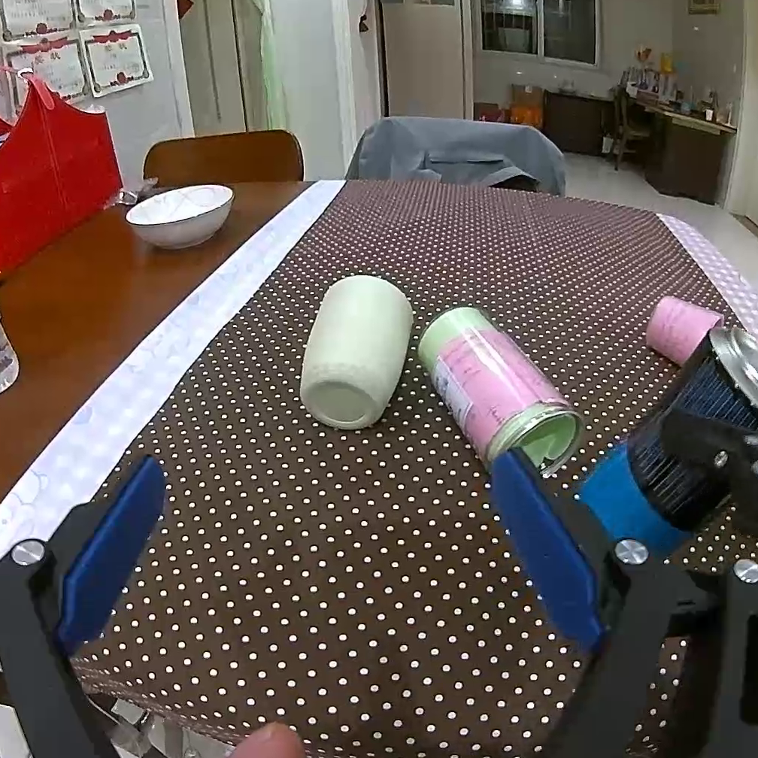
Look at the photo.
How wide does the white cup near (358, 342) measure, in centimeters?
about 7.1 cm

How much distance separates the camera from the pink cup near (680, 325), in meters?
about 0.335 m

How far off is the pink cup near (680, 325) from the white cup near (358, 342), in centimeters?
about 30.4 cm

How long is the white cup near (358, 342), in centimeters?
about 12.1 cm

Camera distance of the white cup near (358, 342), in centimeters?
about 32.1 cm

